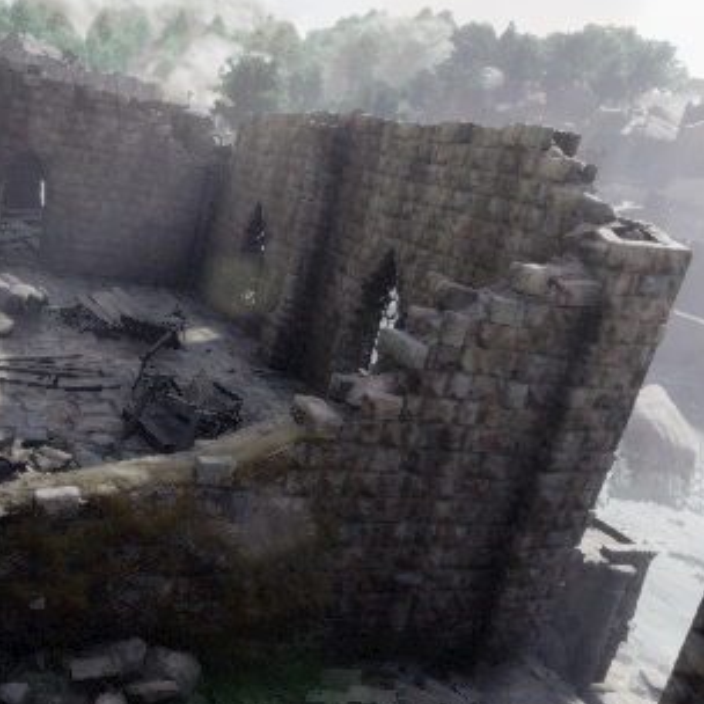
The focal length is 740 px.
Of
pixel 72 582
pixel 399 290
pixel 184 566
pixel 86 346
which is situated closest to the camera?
pixel 72 582

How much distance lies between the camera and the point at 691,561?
1138 inches

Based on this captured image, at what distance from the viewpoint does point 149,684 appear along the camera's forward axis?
9.14 metres

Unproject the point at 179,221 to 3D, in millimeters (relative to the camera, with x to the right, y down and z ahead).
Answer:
(-6770, -5016, 28176)

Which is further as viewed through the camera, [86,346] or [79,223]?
[79,223]

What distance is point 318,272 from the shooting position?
20.0 meters

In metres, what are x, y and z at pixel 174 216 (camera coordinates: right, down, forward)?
(-6.92, -5.17, 28.04)

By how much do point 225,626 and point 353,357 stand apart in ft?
29.2

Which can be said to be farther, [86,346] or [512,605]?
[86,346]

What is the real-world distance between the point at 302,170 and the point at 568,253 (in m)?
11.0

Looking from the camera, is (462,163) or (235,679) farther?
(462,163)

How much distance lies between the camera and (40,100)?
970 inches

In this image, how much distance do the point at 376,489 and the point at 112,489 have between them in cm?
395

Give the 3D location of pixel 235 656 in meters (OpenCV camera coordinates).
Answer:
(-1.77, 4.54, 10.69)

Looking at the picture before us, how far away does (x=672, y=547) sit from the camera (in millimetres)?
29640

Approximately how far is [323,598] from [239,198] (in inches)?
681

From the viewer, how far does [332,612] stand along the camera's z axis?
1138 centimetres

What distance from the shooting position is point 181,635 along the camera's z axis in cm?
1013

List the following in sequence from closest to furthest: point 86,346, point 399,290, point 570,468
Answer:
point 570,468 < point 399,290 < point 86,346

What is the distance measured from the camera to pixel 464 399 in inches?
445

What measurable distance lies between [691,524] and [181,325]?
75.2 ft

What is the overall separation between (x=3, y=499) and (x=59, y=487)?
0.69 m

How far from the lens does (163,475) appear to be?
9.60 metres
